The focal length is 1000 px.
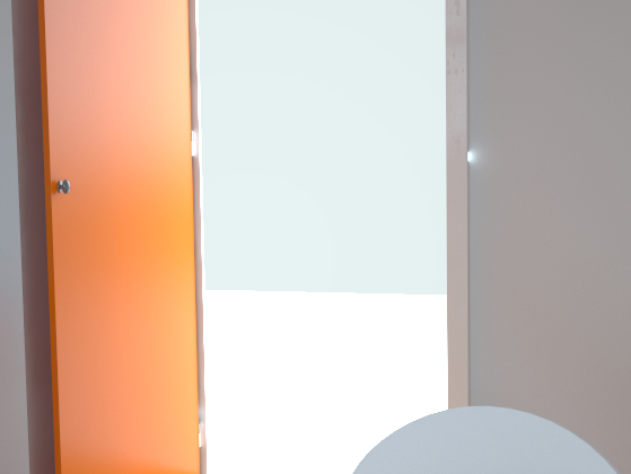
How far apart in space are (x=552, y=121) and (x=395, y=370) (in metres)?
7.78

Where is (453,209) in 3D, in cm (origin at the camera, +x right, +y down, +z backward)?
(44, -9, -329)

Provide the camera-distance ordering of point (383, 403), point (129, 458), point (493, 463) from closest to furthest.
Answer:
1. point (493, 463)
2. point (129, 458)
3. point (383, 403)

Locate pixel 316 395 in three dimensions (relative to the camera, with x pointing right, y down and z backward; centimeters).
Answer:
(1, 153, -968)

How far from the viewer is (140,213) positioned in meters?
3.12

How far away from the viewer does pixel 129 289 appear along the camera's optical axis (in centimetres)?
306

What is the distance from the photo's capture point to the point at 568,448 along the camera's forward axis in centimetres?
122

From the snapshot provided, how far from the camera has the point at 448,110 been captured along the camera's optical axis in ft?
10.7

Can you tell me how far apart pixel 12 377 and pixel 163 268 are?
699 millimetres

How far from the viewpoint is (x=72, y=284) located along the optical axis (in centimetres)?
275

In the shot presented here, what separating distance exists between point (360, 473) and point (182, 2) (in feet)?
7.75

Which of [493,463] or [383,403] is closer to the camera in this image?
[493,463]

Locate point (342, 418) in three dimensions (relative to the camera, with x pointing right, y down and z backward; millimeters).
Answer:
(232, 1588, -8840)

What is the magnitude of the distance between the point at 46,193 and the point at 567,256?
164 cm

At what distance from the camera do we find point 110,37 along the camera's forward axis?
293 cm

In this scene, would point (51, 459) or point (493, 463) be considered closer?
point (493, 463)

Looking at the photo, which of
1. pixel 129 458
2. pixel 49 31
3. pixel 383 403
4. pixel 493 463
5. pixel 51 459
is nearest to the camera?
pixel 493 463

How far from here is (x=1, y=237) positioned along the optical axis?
2.71 meters

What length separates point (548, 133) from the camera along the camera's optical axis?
3236mm

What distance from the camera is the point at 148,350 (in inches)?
125

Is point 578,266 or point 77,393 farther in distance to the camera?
point 578,266

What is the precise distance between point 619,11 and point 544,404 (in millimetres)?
1244

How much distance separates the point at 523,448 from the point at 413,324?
41.3ft
